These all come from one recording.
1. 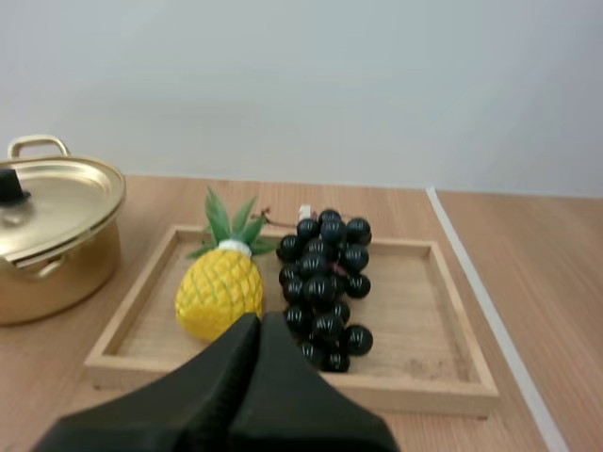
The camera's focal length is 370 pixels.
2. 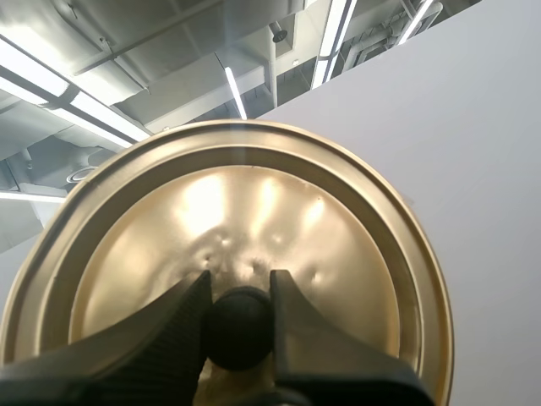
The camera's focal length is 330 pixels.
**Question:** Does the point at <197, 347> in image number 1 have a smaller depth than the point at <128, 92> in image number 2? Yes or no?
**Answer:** Yes.

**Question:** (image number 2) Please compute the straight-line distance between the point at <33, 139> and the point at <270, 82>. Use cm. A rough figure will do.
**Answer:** 241 centimeters.

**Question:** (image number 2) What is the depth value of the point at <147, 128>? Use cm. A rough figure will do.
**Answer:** 361 centimeters.

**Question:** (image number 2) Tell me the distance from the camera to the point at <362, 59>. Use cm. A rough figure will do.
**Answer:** 432 centimeters.

